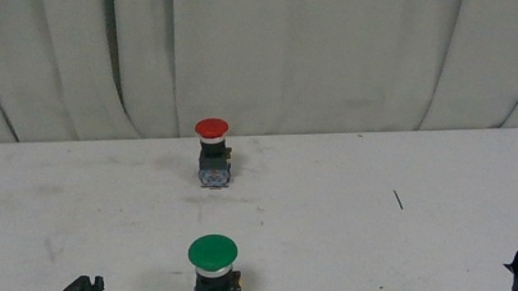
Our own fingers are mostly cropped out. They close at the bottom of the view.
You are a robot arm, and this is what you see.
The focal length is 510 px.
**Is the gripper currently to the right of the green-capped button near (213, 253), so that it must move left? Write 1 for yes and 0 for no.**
1

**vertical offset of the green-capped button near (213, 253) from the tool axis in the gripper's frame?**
18.4 cm down

